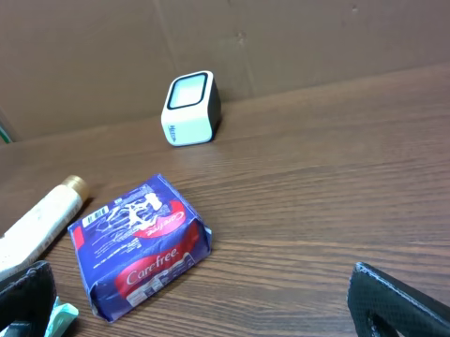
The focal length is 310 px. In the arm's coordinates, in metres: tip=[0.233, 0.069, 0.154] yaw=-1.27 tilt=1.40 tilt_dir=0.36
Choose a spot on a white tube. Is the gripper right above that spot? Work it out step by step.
White tube: at (18, 248)
Where the gripper would land: below the image
Error right in the image ≈ -0.289 m
Error up in the image ≈ 0.195 m
Image right, in the arm's axes = (cos(yaw), sin(yaw)) = (cos(-1.27), sin(-1.27)) = (0.296, -0.955)
Image up, in the arm's axes = (-sin(yaw), cos(yaw)) = (0.955, 0.296)
Move = error right × image right + error up × image up = -0.289 × (0.296, -0.955) + 0.195 × (0.955, 0.296) = (0.101, 0.334) m
New position = tip + move = (0.233, 0.069) + (0.101, 0.334) = (0.334, 0.403) m
Distance to move = √(0.101² + 0.334²) = 0.349 m
Lined up (within 0.02 m)? 0.349 ≥ 0.02, so no
